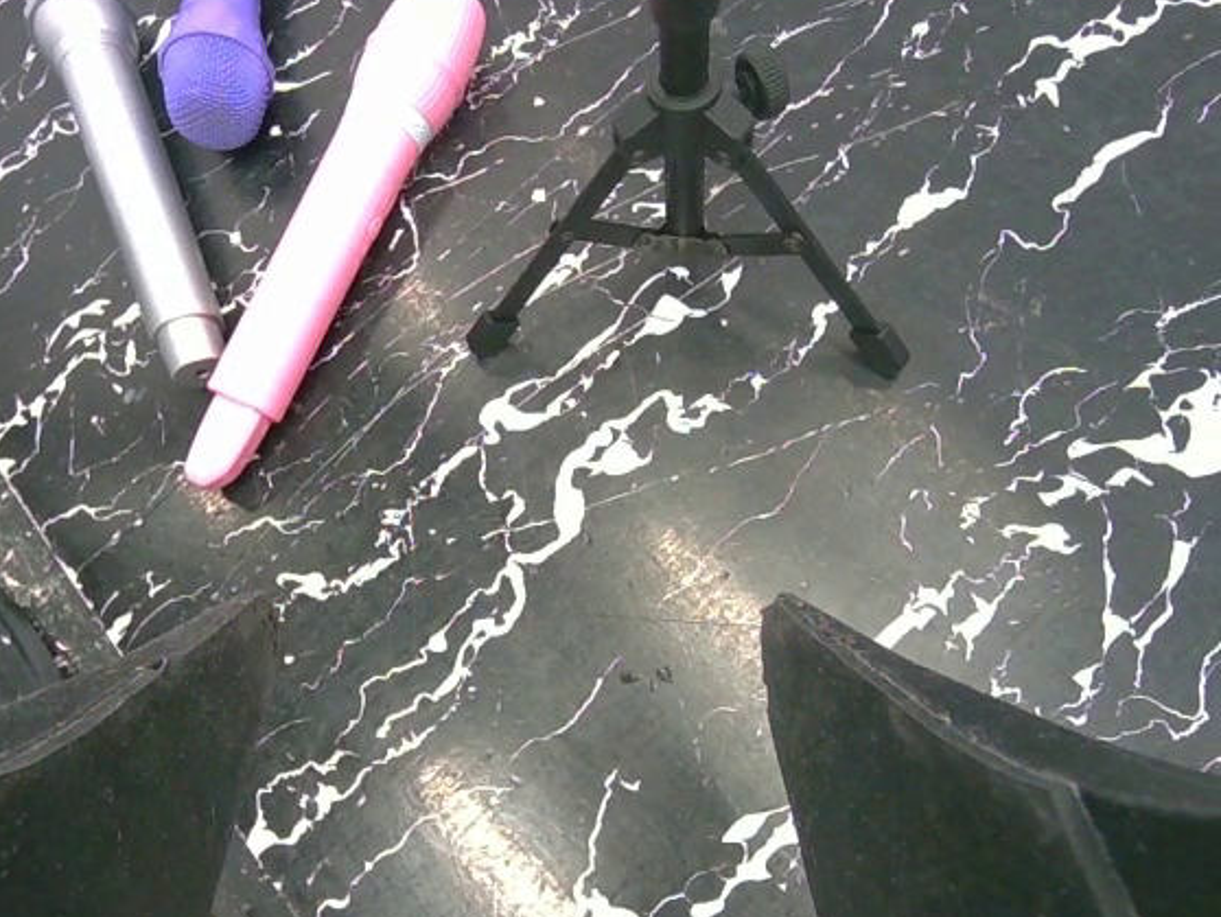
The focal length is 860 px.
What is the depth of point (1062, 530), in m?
0.293
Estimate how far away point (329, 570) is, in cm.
33.9
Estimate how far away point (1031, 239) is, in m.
0.323
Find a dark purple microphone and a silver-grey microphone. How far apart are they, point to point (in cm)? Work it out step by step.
Dark purple microphone: at (217, 71), depth: about 36.6 cm
Silver-grey microphone: at (79, 20), depth: about 39.1 cm
Gap in the image plane: about 8.1 cm
Depth gap = 39.1 - 36.6 = 2.5 cm
Total distance = sqrt(gap in the image plane^2 + depth gap^2) = sqrt(8.1^2 + 2.5^2) = 8.5 cm
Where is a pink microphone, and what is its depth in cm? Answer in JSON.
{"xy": [425, 42], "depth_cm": 35.2}
